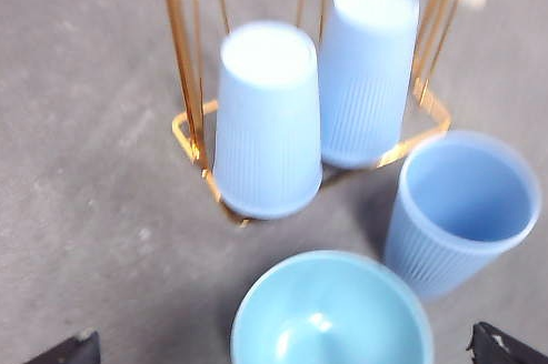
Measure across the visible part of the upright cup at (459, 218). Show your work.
Real size ≈ 8.4 cm
Endpoints: (412, 151), (490, 262)
Apparent size = √((490 - 412)² + (262 - 151)²) = 136 px
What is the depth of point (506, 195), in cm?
32.8
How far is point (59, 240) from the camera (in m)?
0.394
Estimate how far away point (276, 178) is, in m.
0.334
